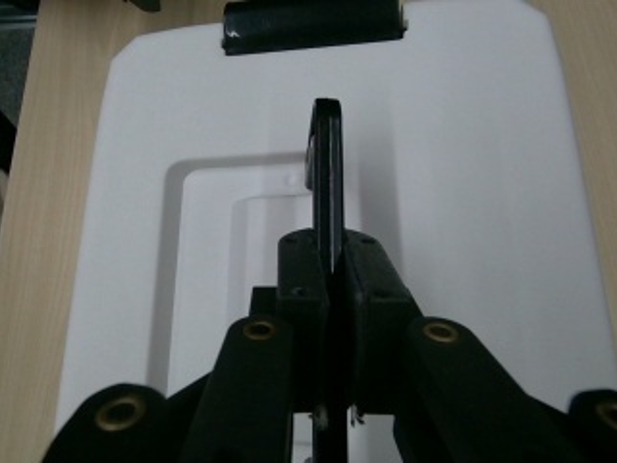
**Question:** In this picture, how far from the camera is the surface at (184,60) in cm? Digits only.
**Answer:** 16.6

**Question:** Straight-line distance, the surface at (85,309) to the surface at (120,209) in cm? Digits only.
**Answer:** 3.7

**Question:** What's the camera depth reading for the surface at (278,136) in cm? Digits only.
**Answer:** 15.2

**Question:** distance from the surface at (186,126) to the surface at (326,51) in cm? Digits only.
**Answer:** 6.1

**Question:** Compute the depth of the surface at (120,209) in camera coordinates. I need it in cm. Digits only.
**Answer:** 14.8

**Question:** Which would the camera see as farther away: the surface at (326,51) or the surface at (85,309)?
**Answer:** surface at (326,51)

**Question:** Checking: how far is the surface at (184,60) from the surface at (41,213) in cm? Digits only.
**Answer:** 22.4

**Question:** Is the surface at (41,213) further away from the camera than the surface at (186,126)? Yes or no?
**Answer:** yes

